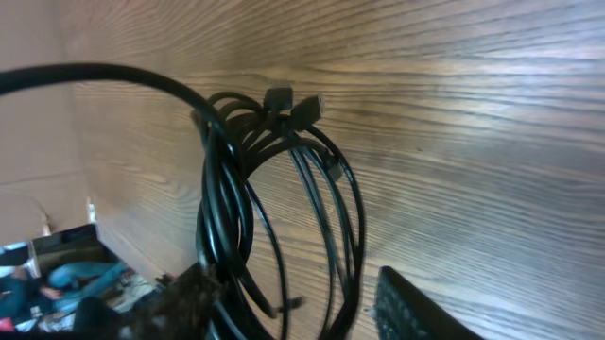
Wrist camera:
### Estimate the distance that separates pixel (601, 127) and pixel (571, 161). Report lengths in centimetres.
2.2 cm

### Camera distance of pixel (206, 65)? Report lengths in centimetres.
37.9 cm

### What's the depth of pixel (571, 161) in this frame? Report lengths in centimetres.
17.2 cm

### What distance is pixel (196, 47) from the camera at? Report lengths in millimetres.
386 mm

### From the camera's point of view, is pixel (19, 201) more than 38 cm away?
yes

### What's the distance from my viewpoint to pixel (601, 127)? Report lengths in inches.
6.4 in

